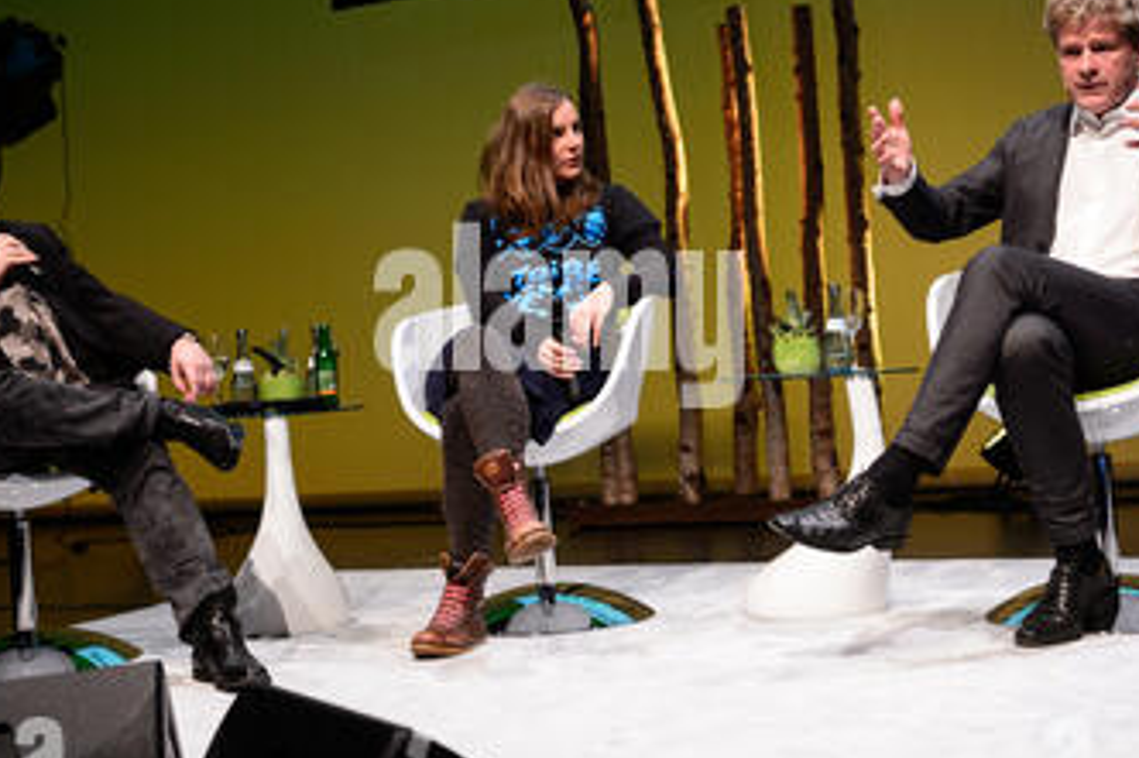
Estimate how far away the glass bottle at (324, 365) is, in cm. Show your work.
Endpoints: (324, 323), (324, 398)
True size ≈ 18.3 cm
Apparent size = 398 - 323 = 75 px
Focal length ≈ 1430 px
Distance = focal length × true size / apparent size = 1430 × 18.3 / 75 = 348.9 cm
